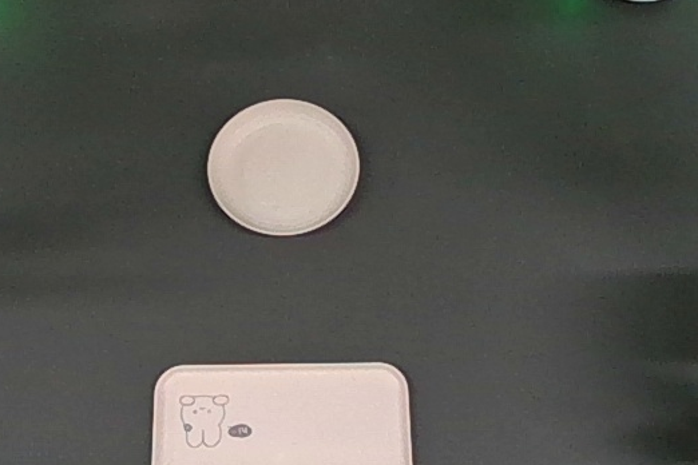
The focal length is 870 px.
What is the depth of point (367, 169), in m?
1.142
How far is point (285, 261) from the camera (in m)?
1.115
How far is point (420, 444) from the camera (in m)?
1.021
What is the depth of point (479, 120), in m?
1.172
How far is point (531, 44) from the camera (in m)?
1.210
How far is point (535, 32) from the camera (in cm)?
121.7
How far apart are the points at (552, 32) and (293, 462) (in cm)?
69.5
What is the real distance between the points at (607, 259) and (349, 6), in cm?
49.5
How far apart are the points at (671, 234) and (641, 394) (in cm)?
21.4
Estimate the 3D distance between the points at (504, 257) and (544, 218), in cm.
7.5
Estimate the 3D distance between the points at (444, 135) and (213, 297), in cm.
37.9
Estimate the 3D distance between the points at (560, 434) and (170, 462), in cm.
46.0
